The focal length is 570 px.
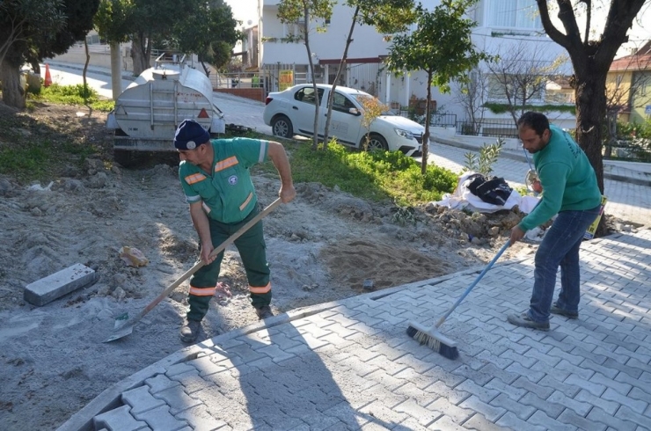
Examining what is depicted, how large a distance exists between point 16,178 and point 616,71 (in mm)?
24352

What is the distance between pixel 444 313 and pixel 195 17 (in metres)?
25.6

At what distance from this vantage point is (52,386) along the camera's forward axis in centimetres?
369

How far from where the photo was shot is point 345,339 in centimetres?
444

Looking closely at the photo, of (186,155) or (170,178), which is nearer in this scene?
(186,155)

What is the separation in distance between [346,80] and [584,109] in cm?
2450

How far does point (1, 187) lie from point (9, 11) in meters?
5.27

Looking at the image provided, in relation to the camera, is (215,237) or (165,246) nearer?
(215,237)

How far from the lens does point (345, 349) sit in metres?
4.25

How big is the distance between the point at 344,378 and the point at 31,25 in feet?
34.1

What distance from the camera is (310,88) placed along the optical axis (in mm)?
14555

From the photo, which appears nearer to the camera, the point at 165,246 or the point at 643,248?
the point at 165,246

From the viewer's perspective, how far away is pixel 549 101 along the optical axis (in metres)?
25.5

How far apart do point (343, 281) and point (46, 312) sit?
2809 mm

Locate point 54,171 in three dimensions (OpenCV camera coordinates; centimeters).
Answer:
(-408, -65, 853)

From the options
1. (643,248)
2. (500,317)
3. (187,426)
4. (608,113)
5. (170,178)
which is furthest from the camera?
(608,113)

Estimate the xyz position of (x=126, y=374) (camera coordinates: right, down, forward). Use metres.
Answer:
(-1.36, 1.09, 3.88)

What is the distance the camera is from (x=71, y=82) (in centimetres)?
2727

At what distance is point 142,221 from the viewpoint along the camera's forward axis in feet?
22.6

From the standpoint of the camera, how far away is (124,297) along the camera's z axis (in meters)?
4.94

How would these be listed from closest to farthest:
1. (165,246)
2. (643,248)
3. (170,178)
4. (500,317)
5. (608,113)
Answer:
1. (500,317)
2. (165,246)
3. (643,248)
4. (170,178)
5. (608,113)

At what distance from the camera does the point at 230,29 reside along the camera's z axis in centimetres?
3080

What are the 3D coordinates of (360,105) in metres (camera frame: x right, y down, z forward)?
(0.84, -2.64, 13.67)
